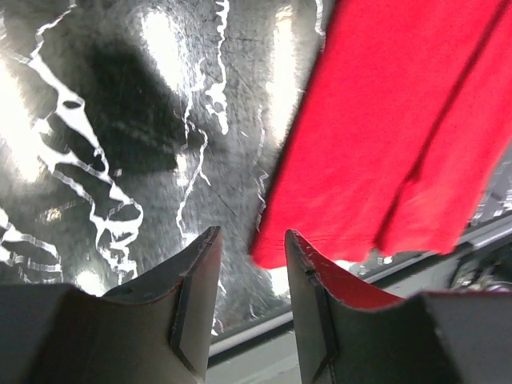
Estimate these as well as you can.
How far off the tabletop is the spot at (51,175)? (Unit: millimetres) Roughly 0 mm
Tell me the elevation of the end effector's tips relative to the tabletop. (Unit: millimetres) Roughly 50 mm
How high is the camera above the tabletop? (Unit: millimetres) Roughly 154 mm
